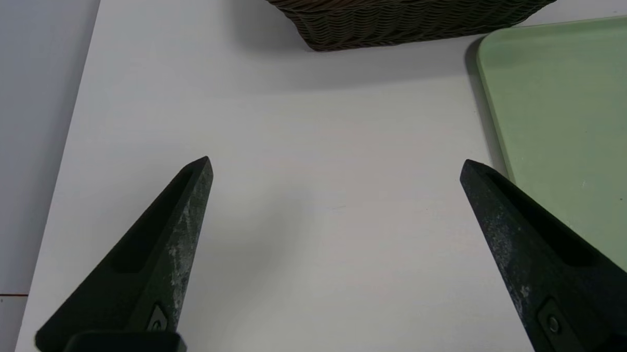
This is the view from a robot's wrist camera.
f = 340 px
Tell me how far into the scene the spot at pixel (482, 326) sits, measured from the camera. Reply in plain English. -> 25.0 cm or so.
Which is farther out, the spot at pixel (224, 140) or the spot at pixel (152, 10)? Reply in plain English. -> Farther: the spot at pixel (152, 10)
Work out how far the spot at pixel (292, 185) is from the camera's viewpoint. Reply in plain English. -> I'd say 30.7 cm.
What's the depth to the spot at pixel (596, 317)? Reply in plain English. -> It's 6.5 cm away.
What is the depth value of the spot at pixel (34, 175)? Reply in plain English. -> Close to 32.0 cm.
